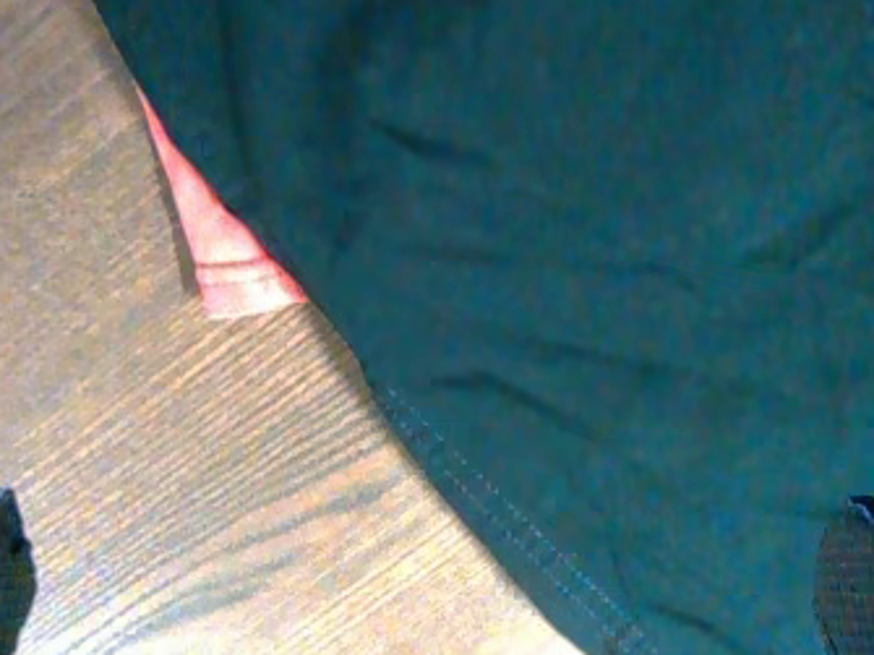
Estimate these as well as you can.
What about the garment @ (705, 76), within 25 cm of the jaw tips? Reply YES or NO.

YES

